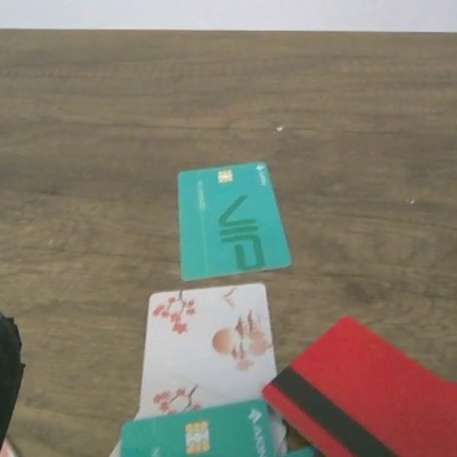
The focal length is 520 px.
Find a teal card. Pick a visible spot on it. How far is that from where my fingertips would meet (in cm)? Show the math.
Where the fingertips would meet: pixel (260, 346), depth ~ 9.5 cm
Teal card: pixel (229, 217), depth ~ 28.5 cm
Ahead = object depth - fingertip depth = 28.5 - 9.5 = 19.0 cm
Right of the fingertips ~ -1.4 cm
Down from the fingertips ~ -0.2 cm
Total distance = sqrt(ahead**2 + right**2 + down**2) = sqrt(19.0**2 + (-1.4)**2 + (-0.2)**2) = 19.1 cm
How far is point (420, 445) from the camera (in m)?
0.18
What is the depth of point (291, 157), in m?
0.33
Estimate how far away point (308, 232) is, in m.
0.27
